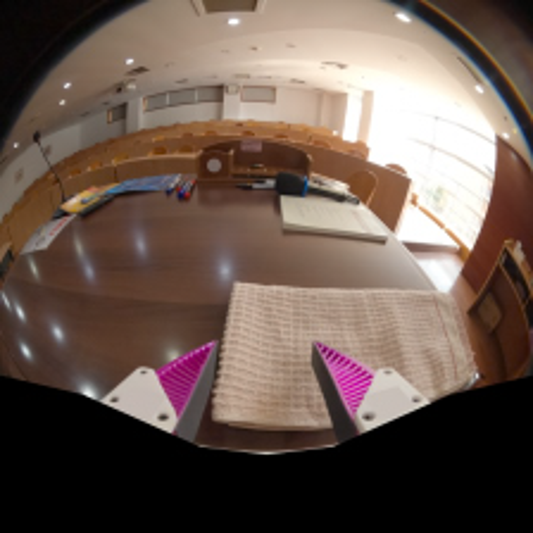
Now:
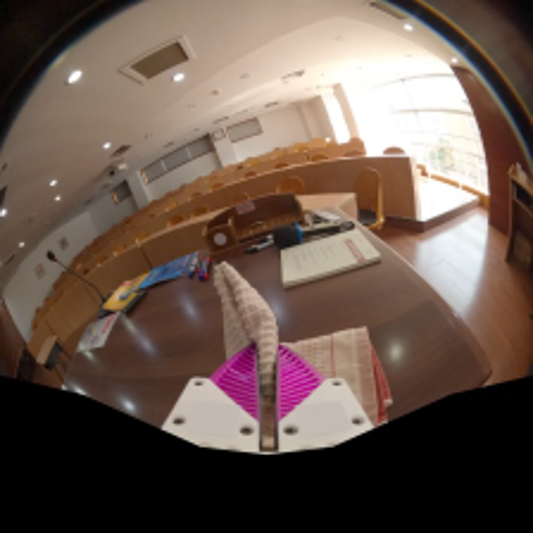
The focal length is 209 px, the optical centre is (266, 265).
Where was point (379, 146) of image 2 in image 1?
[382, 159]
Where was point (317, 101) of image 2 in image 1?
[342, 97]
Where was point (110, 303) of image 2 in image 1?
[69, 205]
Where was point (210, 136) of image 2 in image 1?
[224, 88]
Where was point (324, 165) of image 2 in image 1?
[325, 151]
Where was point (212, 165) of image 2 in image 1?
[213, 114]
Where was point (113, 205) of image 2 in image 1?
[104, 124]
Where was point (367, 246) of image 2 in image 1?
[374, 224]
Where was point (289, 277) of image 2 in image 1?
[289, 219]
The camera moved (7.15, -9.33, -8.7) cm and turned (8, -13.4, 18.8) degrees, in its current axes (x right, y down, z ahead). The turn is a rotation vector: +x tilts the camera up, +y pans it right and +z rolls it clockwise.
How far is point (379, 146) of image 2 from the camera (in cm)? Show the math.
In image 1: (382, 159)
Lens distortion: too large to triangulate
Depth: about 410.2 cm
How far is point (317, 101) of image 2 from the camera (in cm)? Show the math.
In image 1: (342, 97)
Lens distortion: too large to triangulate
Depth: about 480.0 cm
